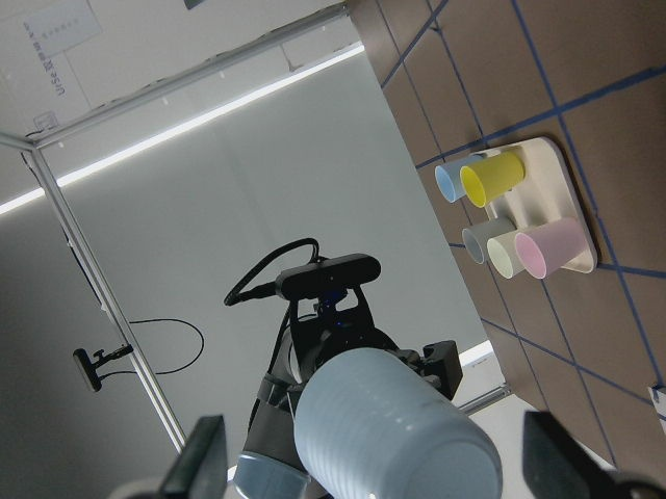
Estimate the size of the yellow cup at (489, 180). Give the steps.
Physical span ≈ 10.7 cm
Edge pixels: (464, 190), (524, 167)
Span in pixels = sqrt((524 - 464)^2 + (190 - 167)^2) = 64 px
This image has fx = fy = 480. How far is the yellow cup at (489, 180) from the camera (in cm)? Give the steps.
Distance = focal length * physical span / span in pixels = 480 * 10.7 / 64 = 80.2 cm
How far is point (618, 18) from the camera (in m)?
0.50
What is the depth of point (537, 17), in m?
0.61
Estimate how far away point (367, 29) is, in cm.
123.6
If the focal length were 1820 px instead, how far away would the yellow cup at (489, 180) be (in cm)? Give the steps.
Distance = focal length * physical span / span in pixels = 1820 * 10.7 / 64 = 304.3 cm
